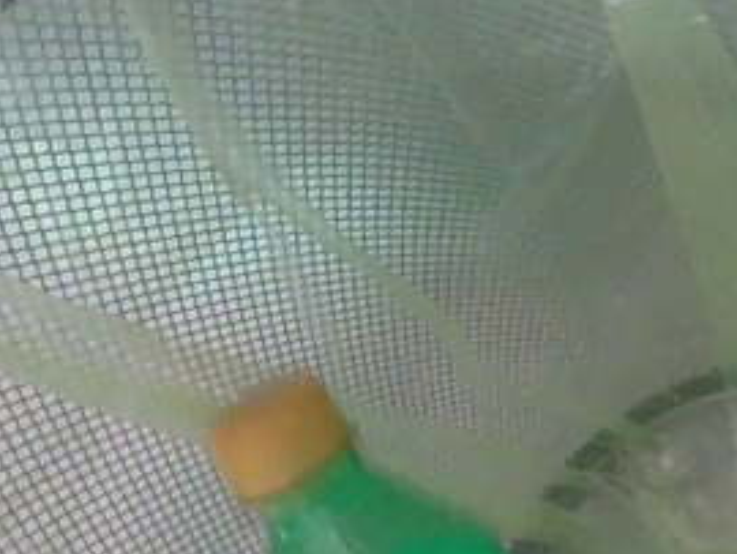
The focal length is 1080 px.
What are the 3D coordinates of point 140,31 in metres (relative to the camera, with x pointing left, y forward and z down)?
(0.039, 0.180, -0.042)

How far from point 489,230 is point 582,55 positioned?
63 mm

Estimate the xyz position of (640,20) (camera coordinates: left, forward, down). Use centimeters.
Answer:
(-4.7, 18.6, -4.4)

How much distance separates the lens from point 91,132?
0.191m

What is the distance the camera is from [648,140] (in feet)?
0.741

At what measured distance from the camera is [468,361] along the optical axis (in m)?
0.290

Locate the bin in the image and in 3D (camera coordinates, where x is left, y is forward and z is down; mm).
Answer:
(116,124), at (46, 192, -28)

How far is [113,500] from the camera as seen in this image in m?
0.228

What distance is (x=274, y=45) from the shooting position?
0.191 meters

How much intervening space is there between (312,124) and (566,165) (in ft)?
0.199

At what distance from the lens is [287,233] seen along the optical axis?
229mm

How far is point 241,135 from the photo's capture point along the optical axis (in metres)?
0.205

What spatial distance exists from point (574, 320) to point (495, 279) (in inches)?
1.44

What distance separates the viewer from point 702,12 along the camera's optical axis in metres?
0.179
